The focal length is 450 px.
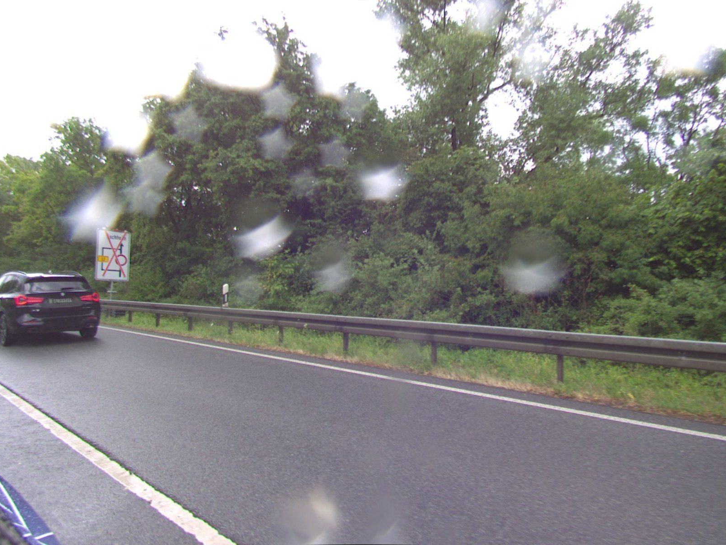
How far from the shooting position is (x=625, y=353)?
17.8 ft

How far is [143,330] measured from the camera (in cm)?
1307

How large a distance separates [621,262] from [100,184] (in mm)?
28758

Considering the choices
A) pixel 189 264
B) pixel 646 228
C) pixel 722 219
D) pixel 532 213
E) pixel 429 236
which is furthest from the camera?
pixel 189 264

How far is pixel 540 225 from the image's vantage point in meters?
8.66

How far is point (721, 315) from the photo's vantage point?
253 inches

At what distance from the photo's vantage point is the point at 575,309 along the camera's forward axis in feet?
28.1

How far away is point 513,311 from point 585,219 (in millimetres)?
2247

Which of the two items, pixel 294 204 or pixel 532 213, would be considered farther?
pixel 294 204

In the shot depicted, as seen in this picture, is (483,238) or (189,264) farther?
(189,264)

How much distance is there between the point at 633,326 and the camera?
26.6 feet

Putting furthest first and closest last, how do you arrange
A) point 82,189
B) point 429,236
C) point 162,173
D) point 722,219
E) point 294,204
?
point 82,189 → point 162,173 → point 294,204 → point 429,236 → point 722,219

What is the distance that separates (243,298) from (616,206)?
10.3 m

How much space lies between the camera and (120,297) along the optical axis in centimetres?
994

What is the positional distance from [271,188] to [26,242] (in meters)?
29.5

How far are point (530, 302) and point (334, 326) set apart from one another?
378cm

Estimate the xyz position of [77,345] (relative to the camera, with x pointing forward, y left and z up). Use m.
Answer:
(9.53, 5.98, -1.49)

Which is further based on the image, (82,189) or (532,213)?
(82,189)

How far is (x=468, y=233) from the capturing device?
956cm

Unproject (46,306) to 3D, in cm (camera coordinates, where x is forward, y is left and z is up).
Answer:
(903, 629, -66)

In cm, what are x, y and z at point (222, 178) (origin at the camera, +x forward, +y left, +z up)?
(1483, 459, 300)

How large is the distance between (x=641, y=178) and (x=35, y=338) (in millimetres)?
18982

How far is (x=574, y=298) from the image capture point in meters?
8.82
